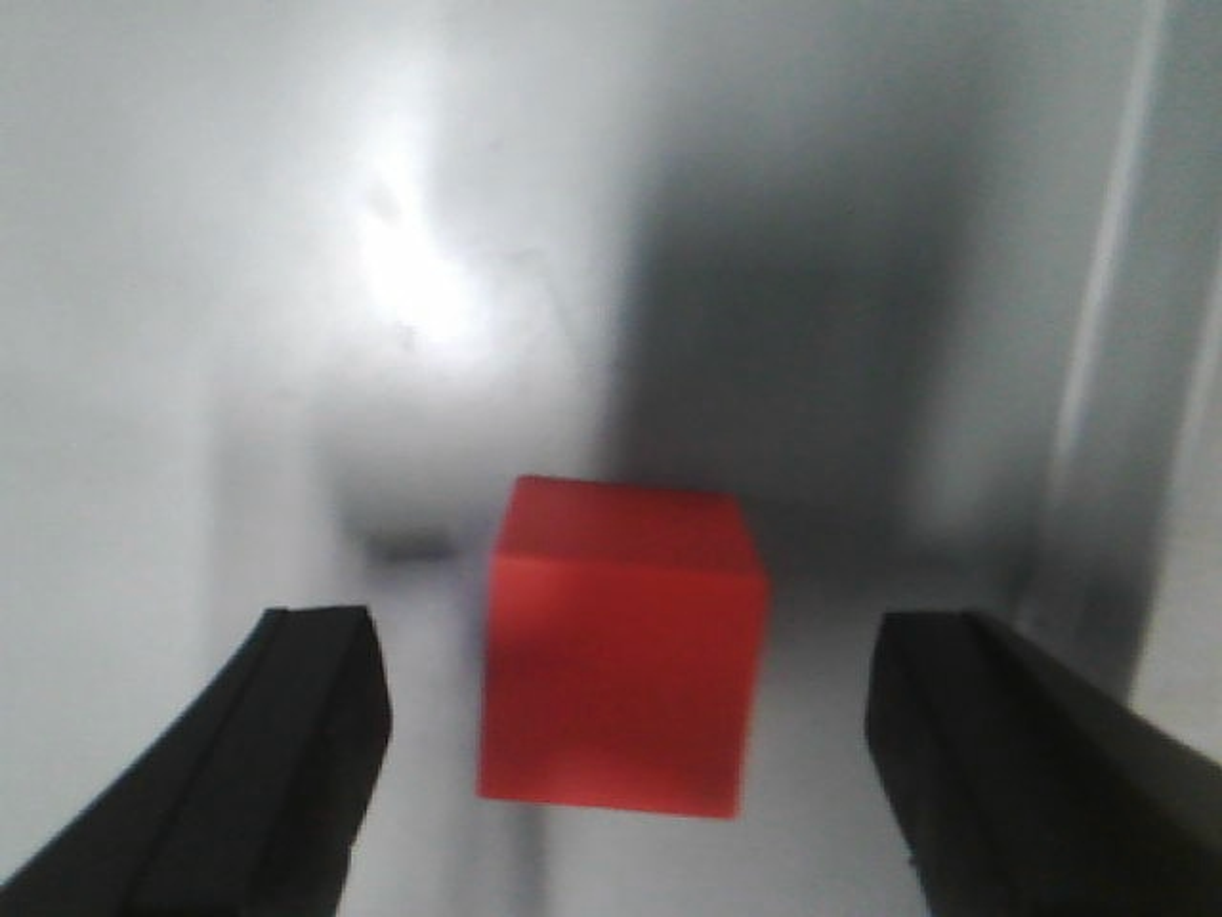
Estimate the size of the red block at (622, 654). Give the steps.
True span ≈ 4.6 cm
Edge pixels: (609, 806), (638, 488)
Span in the image = √((638 − 609)² + (806 − 488)²) = 319 px
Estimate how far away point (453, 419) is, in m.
0.15
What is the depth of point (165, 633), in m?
0.16
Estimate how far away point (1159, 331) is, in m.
0.14
